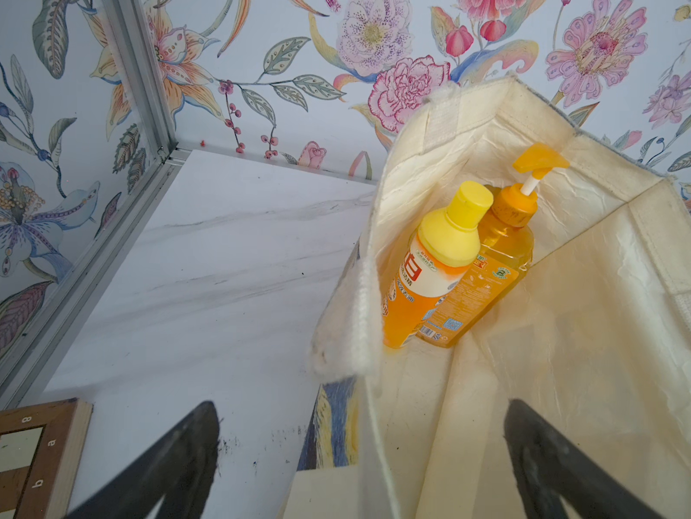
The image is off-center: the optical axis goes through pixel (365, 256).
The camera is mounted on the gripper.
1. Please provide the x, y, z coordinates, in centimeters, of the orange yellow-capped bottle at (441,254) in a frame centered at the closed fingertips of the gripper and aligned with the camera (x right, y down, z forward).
(6.2, -4.9, 13.9)
